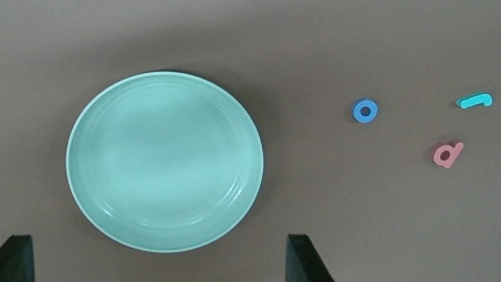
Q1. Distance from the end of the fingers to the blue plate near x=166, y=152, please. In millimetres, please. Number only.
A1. 285

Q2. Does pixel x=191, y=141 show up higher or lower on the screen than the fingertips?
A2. higher

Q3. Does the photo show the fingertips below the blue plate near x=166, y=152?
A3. yes

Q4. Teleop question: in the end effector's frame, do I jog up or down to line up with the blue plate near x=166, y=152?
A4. down

